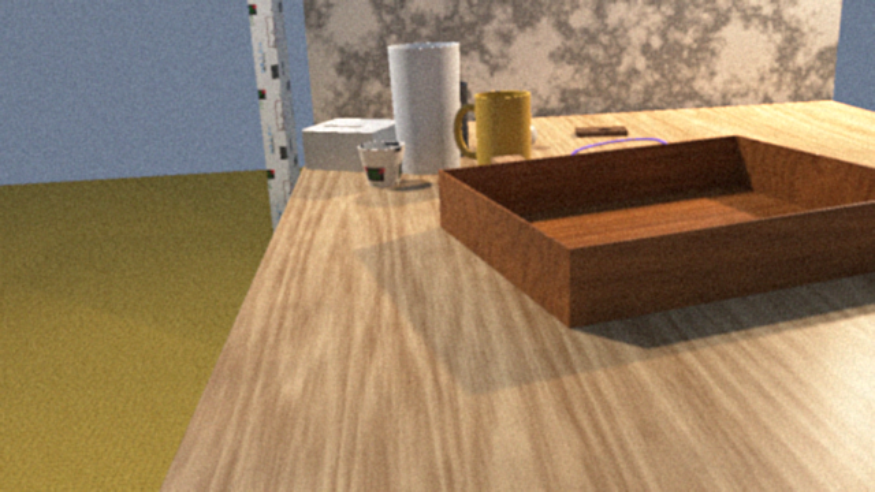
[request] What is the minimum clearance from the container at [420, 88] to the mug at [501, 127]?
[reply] 0.7cm.
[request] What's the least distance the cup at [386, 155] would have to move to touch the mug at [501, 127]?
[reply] 6.9cm.
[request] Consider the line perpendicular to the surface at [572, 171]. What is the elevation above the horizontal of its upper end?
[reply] 0 degrees.
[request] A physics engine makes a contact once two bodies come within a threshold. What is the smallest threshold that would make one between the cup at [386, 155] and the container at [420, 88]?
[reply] 2.7cm.
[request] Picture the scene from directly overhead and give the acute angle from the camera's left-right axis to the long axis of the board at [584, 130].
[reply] 5 degrees.
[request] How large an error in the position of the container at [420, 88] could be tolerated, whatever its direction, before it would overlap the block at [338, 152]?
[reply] 1.7cm.
